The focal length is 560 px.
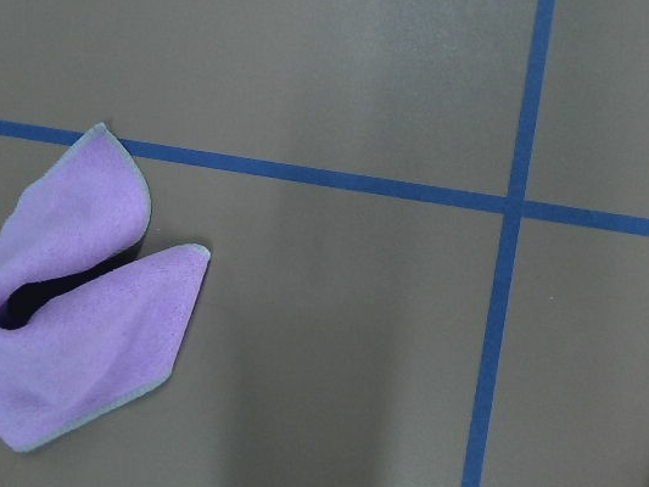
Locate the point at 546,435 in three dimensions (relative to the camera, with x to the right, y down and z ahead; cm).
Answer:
(12.3, 10.6, 31.7)

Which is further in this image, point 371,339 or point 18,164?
point 18,164

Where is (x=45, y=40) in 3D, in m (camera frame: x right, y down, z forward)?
(-0.189, -0.137, 0.373)

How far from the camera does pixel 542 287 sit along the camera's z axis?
0.323 m

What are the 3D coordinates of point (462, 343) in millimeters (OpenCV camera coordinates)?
(79, 58, 326)

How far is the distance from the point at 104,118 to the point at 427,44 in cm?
21.2

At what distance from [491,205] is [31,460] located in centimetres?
32.3

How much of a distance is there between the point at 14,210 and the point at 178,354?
14.7 centimetres

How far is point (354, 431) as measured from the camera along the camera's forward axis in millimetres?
330

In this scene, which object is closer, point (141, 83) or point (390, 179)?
point (390, 179)

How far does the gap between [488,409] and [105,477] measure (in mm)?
233

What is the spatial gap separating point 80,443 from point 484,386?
0.807 ft

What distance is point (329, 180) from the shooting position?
0.342m

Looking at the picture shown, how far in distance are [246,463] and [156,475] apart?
0.056 metres

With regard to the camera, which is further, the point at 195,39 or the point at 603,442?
the point at 195,39

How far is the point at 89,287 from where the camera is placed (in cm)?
30.2

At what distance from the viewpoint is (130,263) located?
32.2 cm

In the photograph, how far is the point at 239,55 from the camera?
14.01 inches

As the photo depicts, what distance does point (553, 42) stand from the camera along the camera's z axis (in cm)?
33.3

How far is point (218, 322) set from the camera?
0.345m

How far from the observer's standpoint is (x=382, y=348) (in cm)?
33.1
